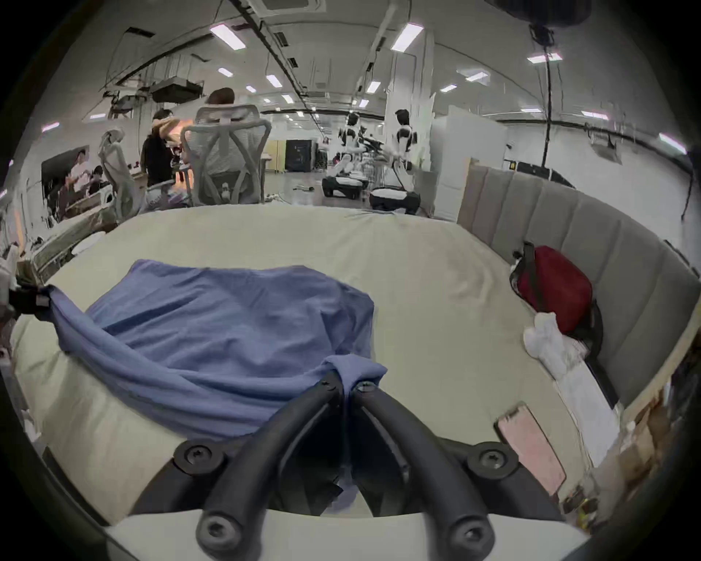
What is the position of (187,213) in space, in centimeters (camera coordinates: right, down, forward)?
(-81.3, -33.3, 79.1)

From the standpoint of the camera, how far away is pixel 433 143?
8.861 ft

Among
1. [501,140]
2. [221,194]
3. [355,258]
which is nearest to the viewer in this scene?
[355,258]

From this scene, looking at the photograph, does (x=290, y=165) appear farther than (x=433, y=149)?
Yes

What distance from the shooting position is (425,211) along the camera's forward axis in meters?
3.11

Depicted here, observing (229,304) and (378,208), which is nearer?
(229,304)

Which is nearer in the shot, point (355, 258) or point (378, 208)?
point (355, 258)

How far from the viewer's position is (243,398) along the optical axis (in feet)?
0.56

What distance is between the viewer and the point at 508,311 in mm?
401

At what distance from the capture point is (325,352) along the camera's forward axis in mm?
242

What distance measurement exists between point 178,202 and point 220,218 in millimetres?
885

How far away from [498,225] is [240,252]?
0.93m

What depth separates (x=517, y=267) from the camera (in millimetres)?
482

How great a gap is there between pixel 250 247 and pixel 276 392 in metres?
0.45

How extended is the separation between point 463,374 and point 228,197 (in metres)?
1.33

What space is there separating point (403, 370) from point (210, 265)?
475 mm

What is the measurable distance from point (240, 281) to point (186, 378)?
20.6 centimetres

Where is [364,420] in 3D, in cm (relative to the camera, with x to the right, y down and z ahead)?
(0.6, 5.7, 7.3)

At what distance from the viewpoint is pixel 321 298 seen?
1.009ft

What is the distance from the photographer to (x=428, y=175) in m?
2.91

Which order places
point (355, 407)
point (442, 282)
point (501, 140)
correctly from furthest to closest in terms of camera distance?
point (501, 140)
point (442, 282)
point (355, 407)

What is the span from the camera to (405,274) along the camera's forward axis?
1.607 ft

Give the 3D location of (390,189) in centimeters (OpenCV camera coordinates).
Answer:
(57.1, -129.2, 274.1)
